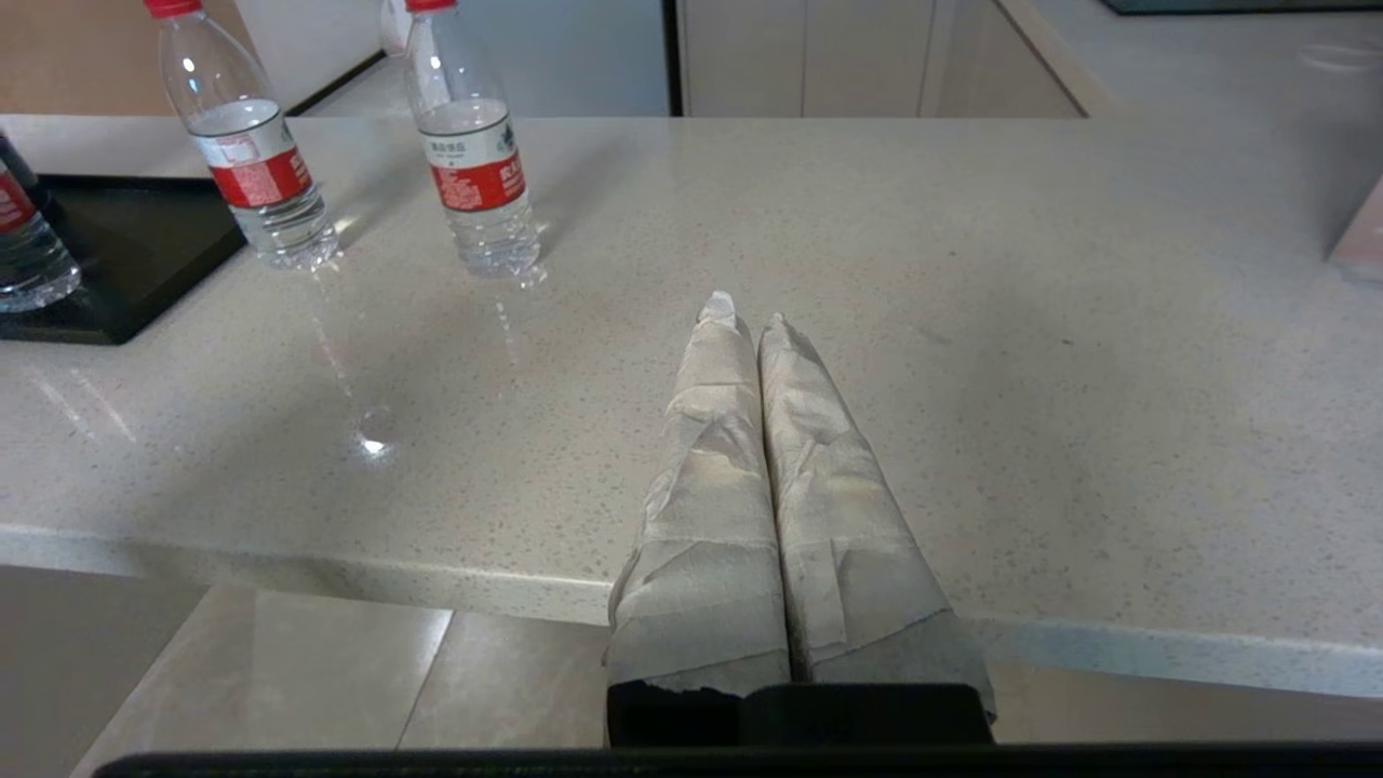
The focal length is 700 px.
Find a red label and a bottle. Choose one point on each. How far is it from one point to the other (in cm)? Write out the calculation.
Red label: pixel (482, 187), depth ≈ 48.7 cm
Bottle: pixel (228, 109), depth ≈ 48.0 cm
Gap across the image ≈ 18.3 cm
Depth gap = 48.7 - 48.0 = 0.7 cm
Distance = √(gap across the image² + depth gap²) = √(18.3² + 0.7²) = 18.3 cm
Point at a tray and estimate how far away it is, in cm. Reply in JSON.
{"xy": [146, 228], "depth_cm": 62.3}
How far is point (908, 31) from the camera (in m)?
1.748
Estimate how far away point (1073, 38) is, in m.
0.929
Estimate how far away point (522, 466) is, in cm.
38.9
